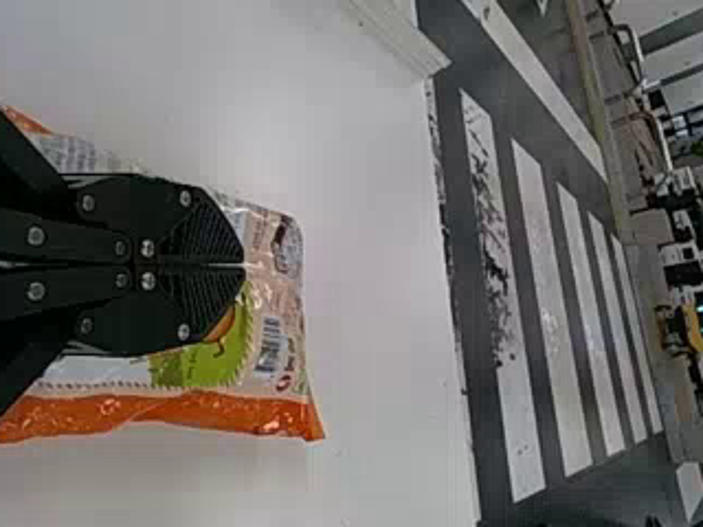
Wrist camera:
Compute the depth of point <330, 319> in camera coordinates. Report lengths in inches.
Point <330, 319> sits about 17 in away.
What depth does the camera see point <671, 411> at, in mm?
About 5360 mm from the camera.
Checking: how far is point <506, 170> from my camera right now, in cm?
308 cm from the camera.
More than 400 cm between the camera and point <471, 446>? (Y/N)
N
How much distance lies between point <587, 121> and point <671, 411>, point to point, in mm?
3673 mm or so.
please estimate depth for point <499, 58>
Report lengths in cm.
Its depth is about 354 cm.
